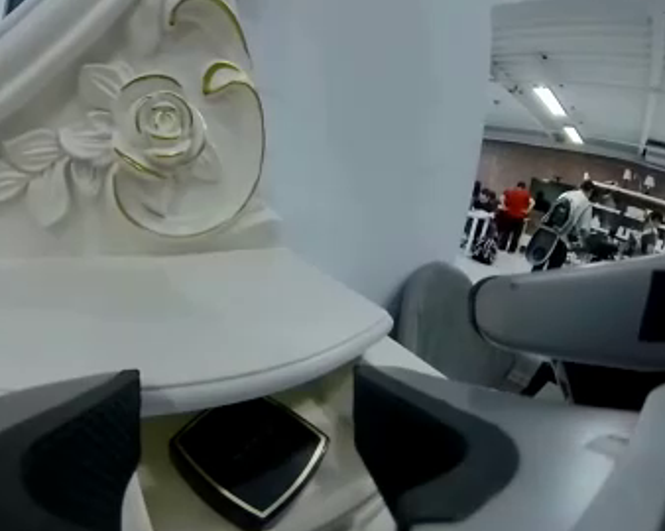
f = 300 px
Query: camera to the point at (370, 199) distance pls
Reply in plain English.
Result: The estimated depth of the point at (370, 199) from the camera is 38.0 cm.
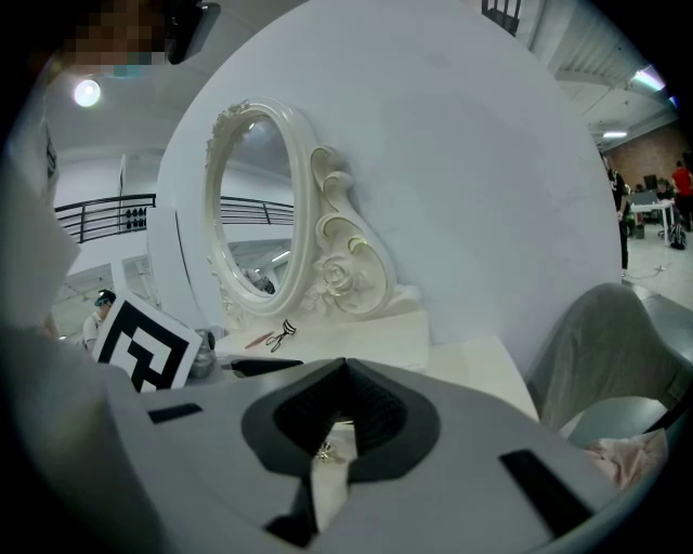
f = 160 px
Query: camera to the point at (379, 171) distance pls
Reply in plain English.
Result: The estimated depth of the point at (379, 171) from the camera is 25.3 cm.
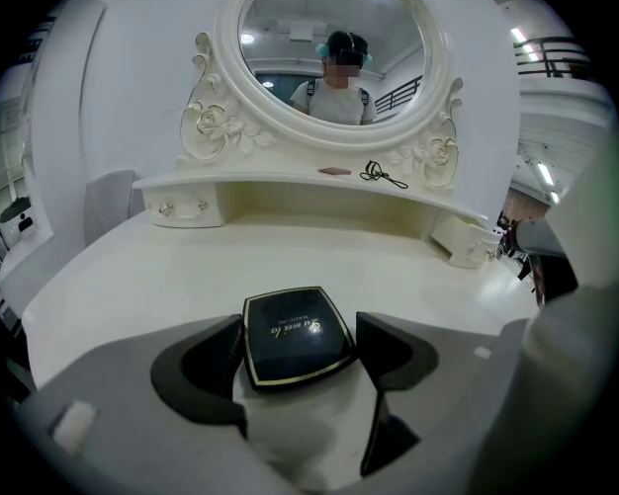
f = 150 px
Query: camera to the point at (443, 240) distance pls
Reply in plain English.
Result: The estimated depth of the point at (443, 240) from the camera is 22.8 cm.
